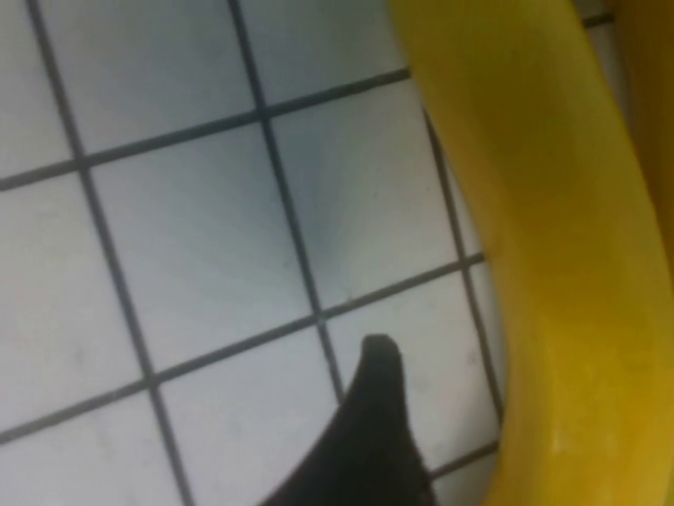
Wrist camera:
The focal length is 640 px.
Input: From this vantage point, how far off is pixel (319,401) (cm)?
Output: About 15.8cm.
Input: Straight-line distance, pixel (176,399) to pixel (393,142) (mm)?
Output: Somewhere around 80mm.
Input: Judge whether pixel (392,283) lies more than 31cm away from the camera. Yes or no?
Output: no
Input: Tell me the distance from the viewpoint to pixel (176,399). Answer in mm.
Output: Somewhere near 148mm.
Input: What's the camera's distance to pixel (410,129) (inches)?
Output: About 6.2in.
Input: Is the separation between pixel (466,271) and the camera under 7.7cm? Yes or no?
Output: no
